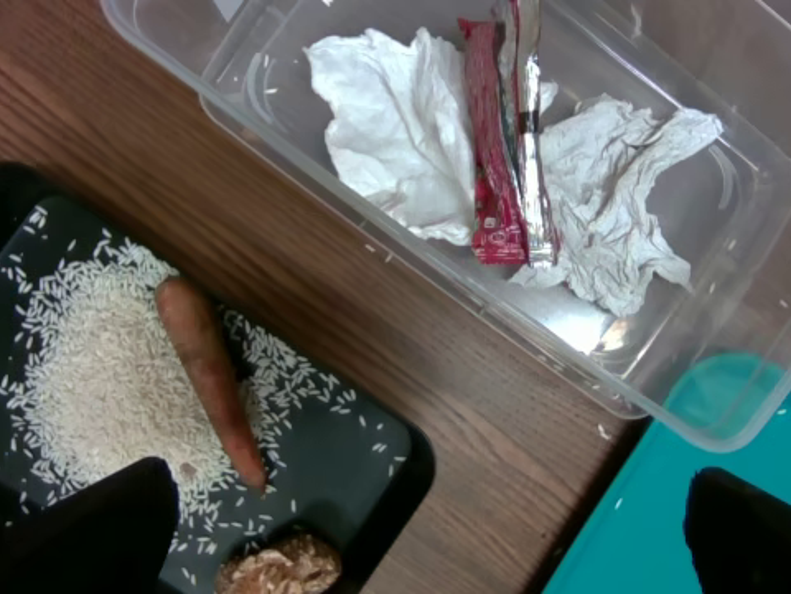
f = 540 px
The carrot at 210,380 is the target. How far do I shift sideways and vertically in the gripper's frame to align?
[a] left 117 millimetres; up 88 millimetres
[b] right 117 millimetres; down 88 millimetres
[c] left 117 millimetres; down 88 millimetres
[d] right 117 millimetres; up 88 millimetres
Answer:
c
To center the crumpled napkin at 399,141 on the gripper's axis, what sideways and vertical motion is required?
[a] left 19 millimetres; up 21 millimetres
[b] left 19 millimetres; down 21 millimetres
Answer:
a
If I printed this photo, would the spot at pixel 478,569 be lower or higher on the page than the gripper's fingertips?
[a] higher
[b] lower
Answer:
b
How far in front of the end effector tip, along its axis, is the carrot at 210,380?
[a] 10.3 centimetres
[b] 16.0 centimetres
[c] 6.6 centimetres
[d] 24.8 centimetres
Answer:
b
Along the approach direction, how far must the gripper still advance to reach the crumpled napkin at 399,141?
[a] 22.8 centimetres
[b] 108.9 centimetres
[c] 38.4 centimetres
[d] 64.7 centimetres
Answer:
a
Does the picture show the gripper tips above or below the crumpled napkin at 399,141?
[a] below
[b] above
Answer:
a
